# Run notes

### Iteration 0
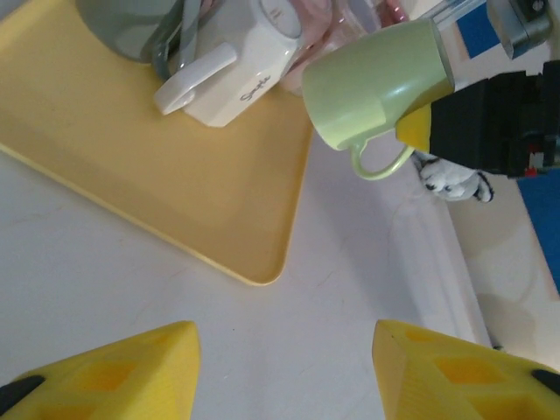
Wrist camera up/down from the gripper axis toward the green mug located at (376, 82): Up.

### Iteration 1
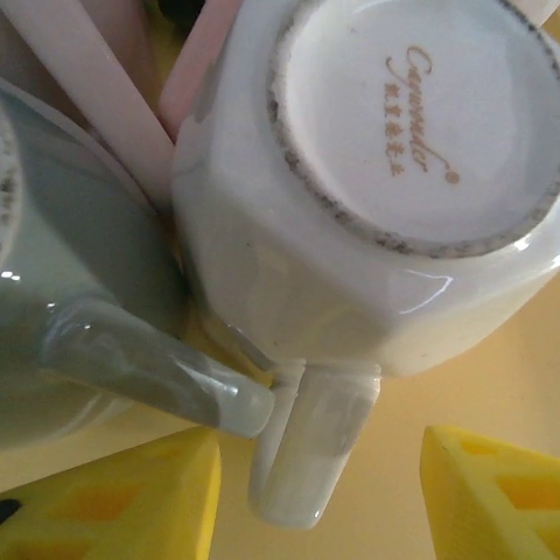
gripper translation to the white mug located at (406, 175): 11 mm to the right, then 58 mm up, then 7 mm back.
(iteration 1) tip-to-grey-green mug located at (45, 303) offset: 41 mm to the left, then 40 mm up, then 11 mm back.
